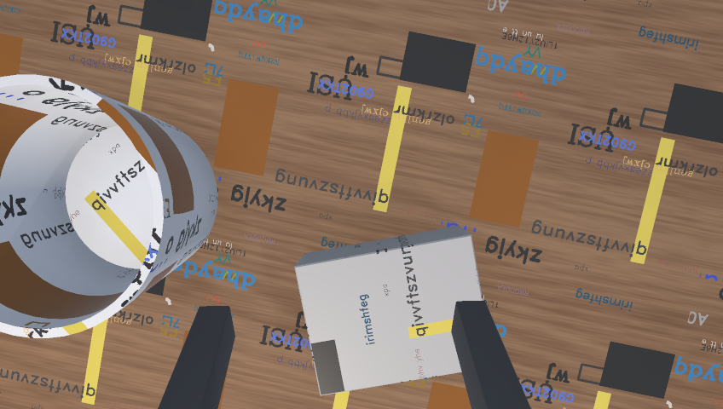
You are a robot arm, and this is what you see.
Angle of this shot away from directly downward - 5°
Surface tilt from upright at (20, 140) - 5°
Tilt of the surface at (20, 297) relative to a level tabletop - 85°
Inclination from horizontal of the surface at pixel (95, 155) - 0°
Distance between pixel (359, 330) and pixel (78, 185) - 21.9 cm
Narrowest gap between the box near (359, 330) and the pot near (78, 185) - 6.3 cm
